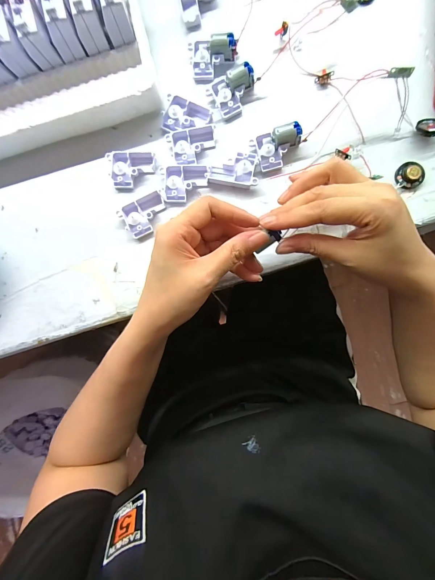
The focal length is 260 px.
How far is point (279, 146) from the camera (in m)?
0.257
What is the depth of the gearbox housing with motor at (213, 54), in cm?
27.6
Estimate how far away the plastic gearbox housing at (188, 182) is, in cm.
27.7
